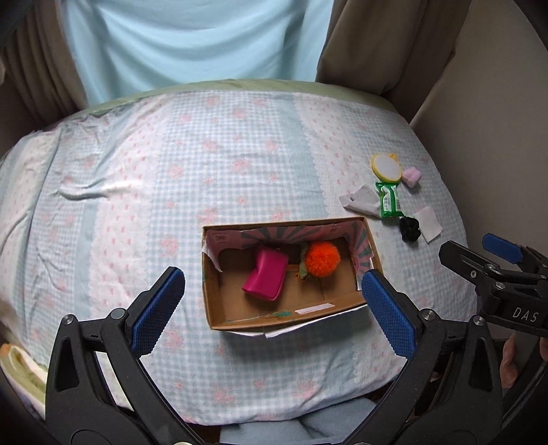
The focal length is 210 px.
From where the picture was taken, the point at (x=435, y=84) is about 67 centimeters away.
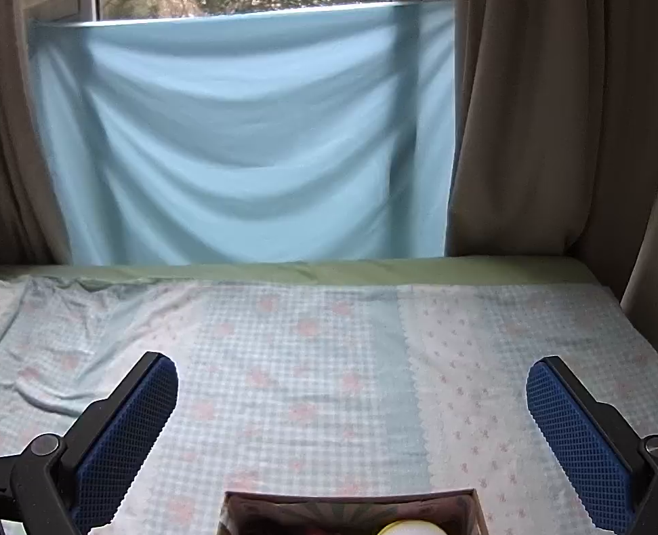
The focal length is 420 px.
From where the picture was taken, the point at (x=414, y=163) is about 114 centimeters away.
